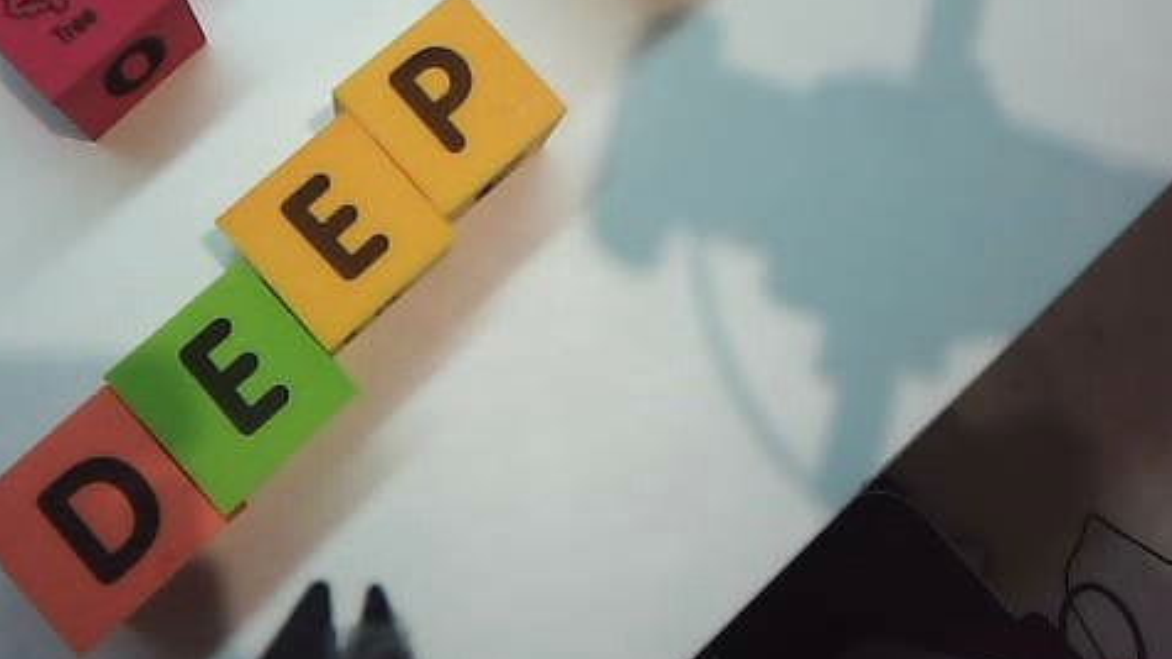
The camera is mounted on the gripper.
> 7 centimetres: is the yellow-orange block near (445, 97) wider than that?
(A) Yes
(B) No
(B) No
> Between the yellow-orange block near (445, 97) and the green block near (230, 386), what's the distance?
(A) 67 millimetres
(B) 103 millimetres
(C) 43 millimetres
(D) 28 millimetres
(B) 103 millimetres
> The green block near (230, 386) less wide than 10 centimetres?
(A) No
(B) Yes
(B) Yes
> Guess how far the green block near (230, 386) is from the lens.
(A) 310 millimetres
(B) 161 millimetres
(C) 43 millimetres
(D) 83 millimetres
(A) 310 millimetres
